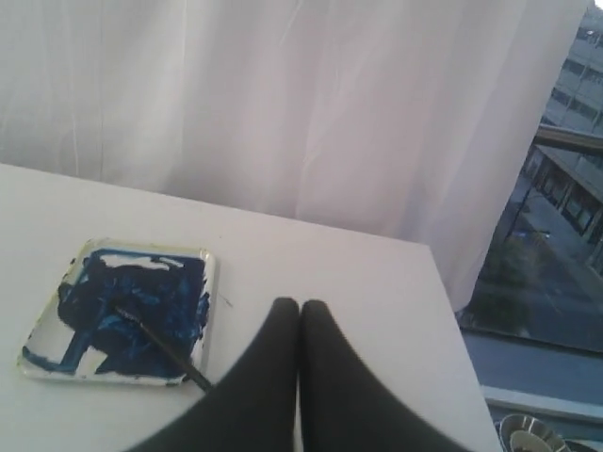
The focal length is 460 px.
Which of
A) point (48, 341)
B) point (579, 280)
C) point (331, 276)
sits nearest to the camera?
point (48, 341)

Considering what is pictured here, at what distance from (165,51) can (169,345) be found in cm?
48.6

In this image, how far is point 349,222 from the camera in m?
0.943

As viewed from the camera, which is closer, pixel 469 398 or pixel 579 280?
pixel 469 398

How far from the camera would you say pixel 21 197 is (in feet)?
2.735

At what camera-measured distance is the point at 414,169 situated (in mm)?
886

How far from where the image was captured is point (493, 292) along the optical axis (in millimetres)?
2037

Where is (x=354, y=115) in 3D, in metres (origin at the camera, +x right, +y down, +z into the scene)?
(0.098, -0.160, 0.833)

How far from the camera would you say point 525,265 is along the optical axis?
2.267 meters

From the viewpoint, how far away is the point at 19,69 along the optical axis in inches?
32.28

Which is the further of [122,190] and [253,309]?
[122,190]

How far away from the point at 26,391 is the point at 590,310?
2.178 m

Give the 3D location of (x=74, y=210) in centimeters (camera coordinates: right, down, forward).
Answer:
(-39.4, 1.0, 81.9)

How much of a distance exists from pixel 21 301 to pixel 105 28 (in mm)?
451

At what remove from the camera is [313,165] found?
0.886 metres

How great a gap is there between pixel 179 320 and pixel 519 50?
2.193 feet

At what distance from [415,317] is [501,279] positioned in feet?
5.341

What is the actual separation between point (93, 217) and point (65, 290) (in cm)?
20.5

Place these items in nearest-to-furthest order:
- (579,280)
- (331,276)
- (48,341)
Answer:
(48,341), (331,276), (579,280)

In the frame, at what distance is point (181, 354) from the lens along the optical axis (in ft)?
1.863

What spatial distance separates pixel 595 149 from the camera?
1.246m

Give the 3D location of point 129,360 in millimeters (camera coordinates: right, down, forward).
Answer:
(-200, 182, 548)

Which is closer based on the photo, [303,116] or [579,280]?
[303,116]
